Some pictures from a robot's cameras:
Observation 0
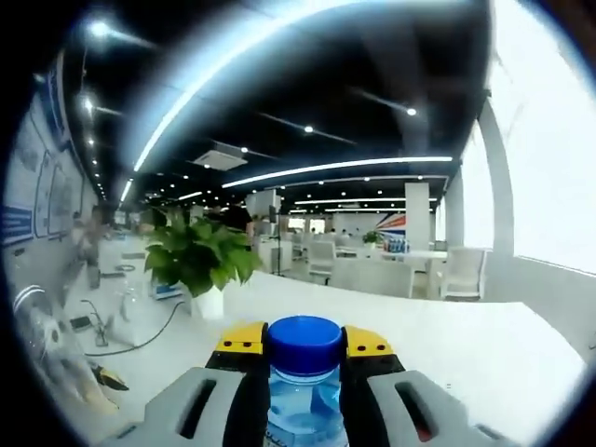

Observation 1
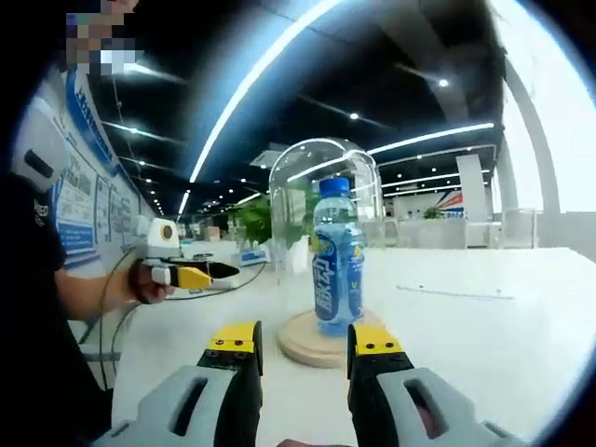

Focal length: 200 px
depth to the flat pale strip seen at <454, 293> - 311 millimetres
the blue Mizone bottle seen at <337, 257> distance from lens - 227 millimetres
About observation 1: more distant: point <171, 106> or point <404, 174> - Point <404, 174>
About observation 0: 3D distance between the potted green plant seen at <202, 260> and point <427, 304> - 833 millimetres
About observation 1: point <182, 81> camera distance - 1633 millimetres
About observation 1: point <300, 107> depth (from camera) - 2708 millimetres
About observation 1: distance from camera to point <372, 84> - 2127 millimetres
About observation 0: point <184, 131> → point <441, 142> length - 4657 millimetres
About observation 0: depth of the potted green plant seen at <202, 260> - 460 millimetres
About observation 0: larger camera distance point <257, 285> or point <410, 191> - Point <410, 191>
